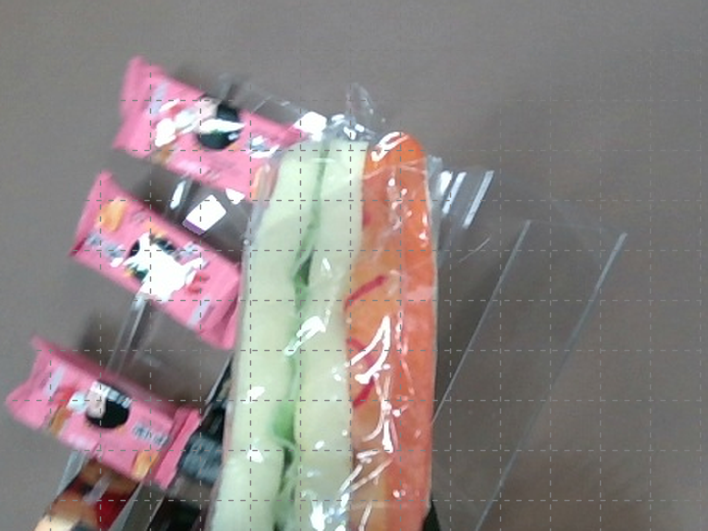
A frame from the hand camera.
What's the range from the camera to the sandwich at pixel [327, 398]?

13.0 centimeters

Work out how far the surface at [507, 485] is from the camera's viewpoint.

45.2 centimeters

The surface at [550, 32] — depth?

41.8 centimeters

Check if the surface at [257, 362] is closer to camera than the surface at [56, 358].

Yes

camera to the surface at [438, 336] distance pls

44.1 centimeters

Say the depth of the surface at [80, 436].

38.0 centimeters

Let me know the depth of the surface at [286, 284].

14.7 centimeters

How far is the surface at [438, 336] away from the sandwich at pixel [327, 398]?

31.9 centimeters

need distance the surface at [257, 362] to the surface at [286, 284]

2.2 centimeters

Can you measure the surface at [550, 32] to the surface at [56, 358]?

39.7 centimeters

